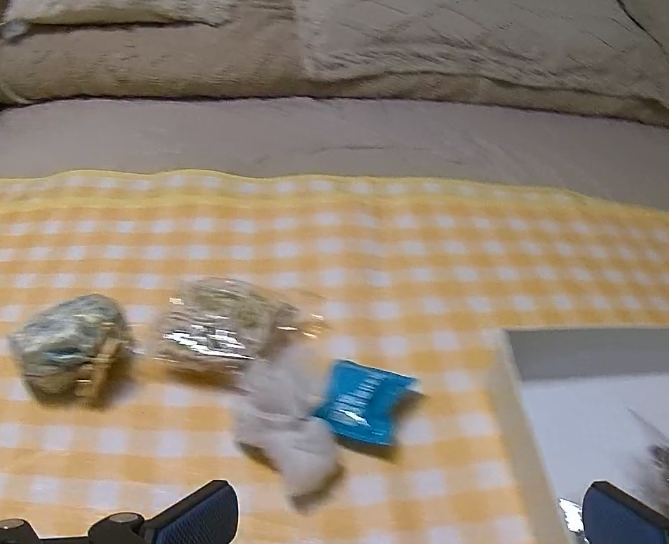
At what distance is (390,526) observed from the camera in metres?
0.261

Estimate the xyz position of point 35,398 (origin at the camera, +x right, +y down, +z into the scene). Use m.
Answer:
(-0.206, 0.075, 0.307)

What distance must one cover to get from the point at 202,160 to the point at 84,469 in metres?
0.397

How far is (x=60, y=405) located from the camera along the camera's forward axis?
0.306m

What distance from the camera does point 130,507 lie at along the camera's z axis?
26.0cm

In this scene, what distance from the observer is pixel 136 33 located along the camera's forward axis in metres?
0.726

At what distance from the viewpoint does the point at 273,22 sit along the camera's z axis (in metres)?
0.778

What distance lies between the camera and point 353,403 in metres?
0.312

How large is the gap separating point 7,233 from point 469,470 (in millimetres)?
467

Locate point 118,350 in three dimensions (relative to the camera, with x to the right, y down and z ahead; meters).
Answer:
(-0.141, 0.045, 0.317)

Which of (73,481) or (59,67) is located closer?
(73,481)

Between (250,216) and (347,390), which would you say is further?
(250,216)

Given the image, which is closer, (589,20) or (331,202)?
(331,202)

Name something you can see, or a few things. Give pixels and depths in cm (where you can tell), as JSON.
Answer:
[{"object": "blue packet", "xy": [366, 403], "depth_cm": 31.1}, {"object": "white crumpled wad", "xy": [289, 420], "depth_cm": 28.0}, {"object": "crinkly clear packet", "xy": [223, 326]}]

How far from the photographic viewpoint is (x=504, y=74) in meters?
0.792

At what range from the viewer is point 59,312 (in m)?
0.328

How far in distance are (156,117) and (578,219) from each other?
21.98 inches

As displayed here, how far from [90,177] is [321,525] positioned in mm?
444
